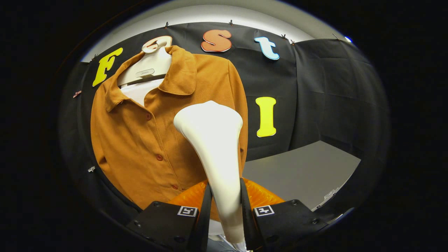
Operator: How long would a straight line from the point at <193, 169> to the rust-orange buttoned shirt at <140, 139> be? Round it. Say it as you would aloud.
Robot: Fourteen centimetres
Operator: Pick the nearer of the white plastic garment steamer at <213, 139> and the rust-orange buttoned shirt at <140, 139>.
Robot: The white plastic garment steamer
Operator: Which is nearer to us in this shot, the point at <254, 96> or the point at <153, 197>?
Robot: The point at <153, 197>
Operator: Any idea how far the white plastic garment steamer at <213, 139> is from the point at <157, 95>? Round it. Say it as you would aloud.
Robot: Sixteen centimetres
